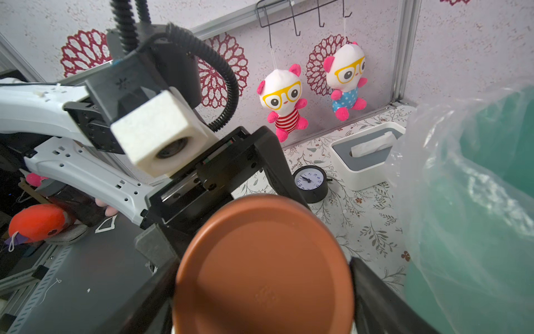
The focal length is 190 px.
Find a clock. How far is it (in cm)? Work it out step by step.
Pixel: (310, 179)
Opposite edges: (303, 166), (322, 199)
Size in the image = √((322 - 303)² + (199 - 166)²) = 38 px
Real size ≈ 9.4 cm
Distance = focal length · real size / size in the image = 190 · 9.4 / 38 = 47.0 cm
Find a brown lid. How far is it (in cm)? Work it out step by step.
Pixel: (264, 276)
Opposite edges: (180, 264), (347, 264)
Size in the image = 347 - 180 = 167 px
Real size ≈ 7.4 cm
Distance = focal length · real size / size in the image = 190 · 7.4 / 167 = 8.4 cm
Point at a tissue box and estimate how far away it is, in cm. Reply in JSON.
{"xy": [360, 172], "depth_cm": 41.2}
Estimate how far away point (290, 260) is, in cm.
8.4
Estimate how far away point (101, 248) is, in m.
0.556
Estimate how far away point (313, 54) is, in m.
0.579
